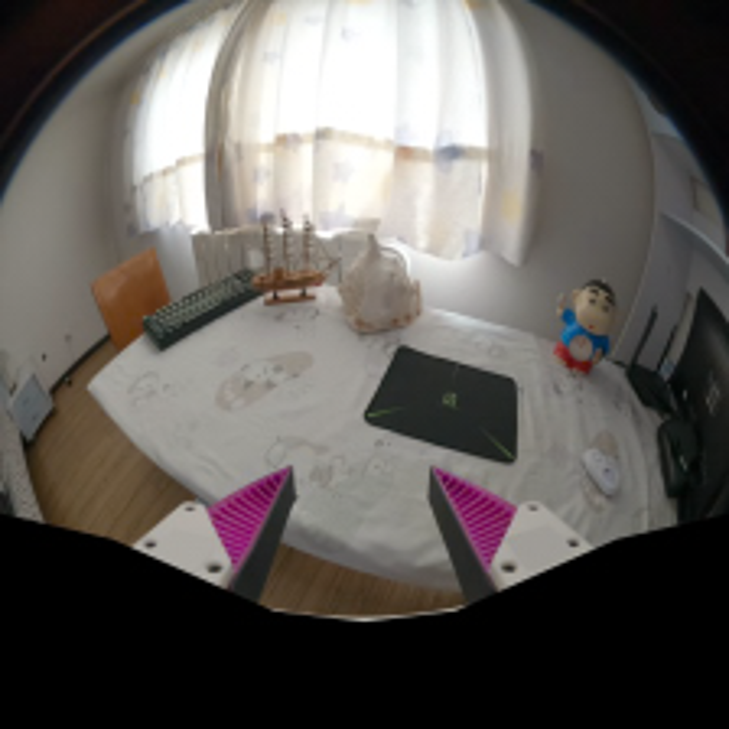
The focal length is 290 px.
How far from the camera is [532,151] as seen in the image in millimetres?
466

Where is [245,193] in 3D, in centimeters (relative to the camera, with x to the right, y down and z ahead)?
(-43.1, -61.4, 82.9)

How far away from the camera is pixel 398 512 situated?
0.32 m

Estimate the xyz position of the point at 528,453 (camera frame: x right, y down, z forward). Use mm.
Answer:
(264, 146, 387)

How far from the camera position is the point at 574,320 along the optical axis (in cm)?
52.2

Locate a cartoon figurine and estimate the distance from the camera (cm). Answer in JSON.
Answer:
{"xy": [587, 330], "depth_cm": 47.6}

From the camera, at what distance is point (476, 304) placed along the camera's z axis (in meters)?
0.91

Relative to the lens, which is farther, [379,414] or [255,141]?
[255,141]

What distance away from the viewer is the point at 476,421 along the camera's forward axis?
0.44 meters

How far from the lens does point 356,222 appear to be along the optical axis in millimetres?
869

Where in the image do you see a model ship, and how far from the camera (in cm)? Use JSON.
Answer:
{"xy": [294, 261], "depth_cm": 65.1}

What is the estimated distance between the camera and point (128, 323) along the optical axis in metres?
0.80

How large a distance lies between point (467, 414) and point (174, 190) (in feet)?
4.58

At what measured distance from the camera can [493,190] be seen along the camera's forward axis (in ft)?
2.12

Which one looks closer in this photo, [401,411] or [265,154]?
[401,411]

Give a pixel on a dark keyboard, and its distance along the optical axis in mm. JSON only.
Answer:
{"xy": [203, 310], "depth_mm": 588}

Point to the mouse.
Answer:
[606,460]

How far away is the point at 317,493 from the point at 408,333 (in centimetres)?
40.3

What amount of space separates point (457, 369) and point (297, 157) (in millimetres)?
804

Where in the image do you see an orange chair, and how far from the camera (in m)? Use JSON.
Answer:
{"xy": [131, 301], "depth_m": 0.785}

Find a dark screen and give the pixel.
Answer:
(691, 366)

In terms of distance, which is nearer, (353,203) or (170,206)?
(353,203)

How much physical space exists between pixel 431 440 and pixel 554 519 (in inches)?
13.21
